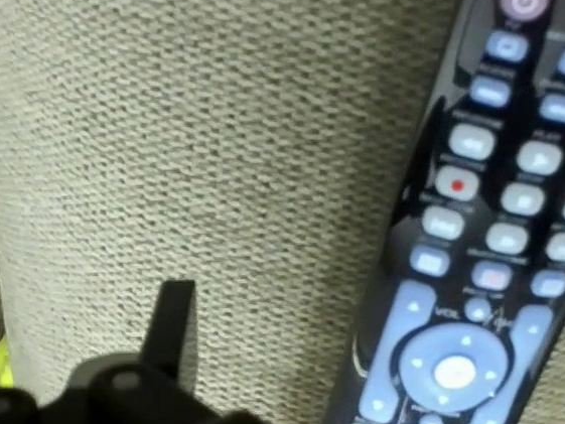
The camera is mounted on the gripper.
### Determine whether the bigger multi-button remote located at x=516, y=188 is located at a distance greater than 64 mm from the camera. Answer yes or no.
Yes

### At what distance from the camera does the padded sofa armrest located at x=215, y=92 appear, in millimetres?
It's roughly 188 mm from the lens.

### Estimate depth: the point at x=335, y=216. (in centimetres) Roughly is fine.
19 cm, roughly.

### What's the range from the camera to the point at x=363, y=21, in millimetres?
Depth: 175 mm.

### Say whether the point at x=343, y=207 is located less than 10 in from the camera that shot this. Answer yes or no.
Yes

